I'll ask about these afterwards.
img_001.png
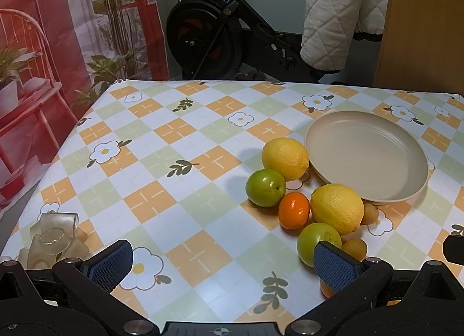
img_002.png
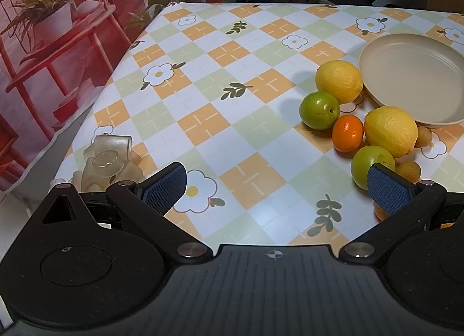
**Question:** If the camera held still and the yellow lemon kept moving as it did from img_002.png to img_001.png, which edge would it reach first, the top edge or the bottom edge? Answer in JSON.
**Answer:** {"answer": "the bottom edge"}

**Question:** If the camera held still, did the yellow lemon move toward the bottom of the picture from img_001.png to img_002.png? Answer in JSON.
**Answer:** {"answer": "no"}

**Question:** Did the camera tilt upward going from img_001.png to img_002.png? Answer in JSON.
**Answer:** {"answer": "no"}

